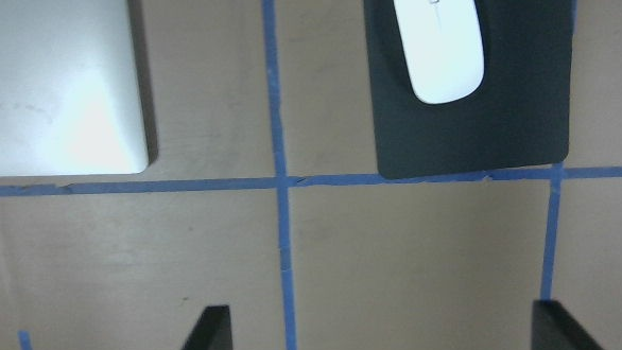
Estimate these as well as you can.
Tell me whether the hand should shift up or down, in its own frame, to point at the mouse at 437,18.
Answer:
up
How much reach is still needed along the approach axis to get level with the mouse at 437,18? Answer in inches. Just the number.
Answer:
8.4
